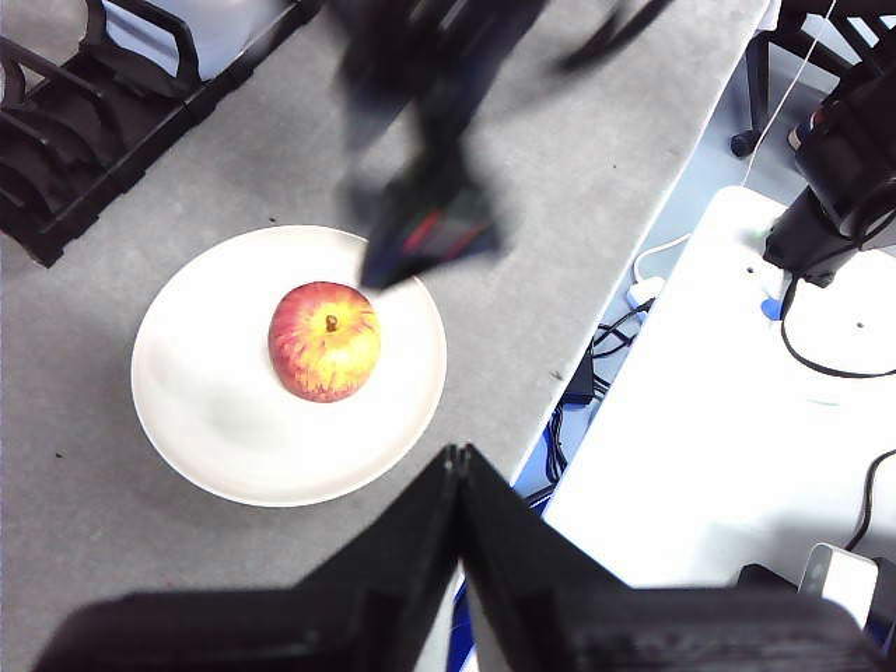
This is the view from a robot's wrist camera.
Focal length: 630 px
Judging from the image, how far is the apple @ (x=325, y=325) from the plate @ (x=216, y=412)? approx. 9.4 cm
How wide is the apple @ (x=325, y=325), for grasping purposes? approx. 7.0 cm
